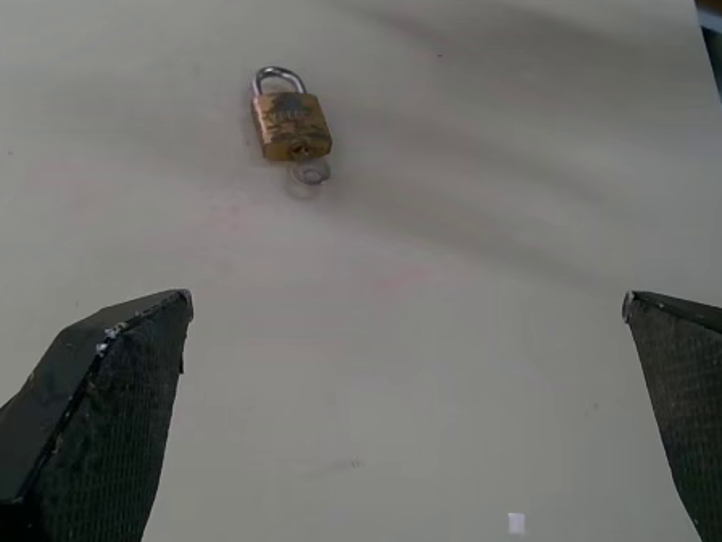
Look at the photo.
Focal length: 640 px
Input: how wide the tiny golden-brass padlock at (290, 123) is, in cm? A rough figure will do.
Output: 2 cm.
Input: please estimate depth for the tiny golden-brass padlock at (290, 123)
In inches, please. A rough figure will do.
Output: 8 in.
